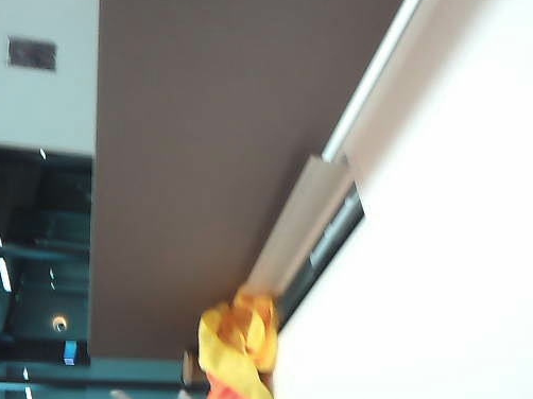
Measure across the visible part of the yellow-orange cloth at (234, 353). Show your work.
Real span ~ 14.0 cm
Edge pixels: (200, 353), (275, 353)
Span in pixels = 275 - 200 = 75 px
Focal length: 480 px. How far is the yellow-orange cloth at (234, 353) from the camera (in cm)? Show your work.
Distance from the camera = focal length * real span / span in pixels = 480 * 14.0 / 75 = 89.6 cm
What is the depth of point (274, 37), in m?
0.541
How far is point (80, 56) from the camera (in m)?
2.138
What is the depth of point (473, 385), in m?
0.403
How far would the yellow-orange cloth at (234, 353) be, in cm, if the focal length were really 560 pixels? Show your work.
Distance from the camera = focal length * real span / span in pixels = 560 * 14.0 / 75 = 104.5 cm
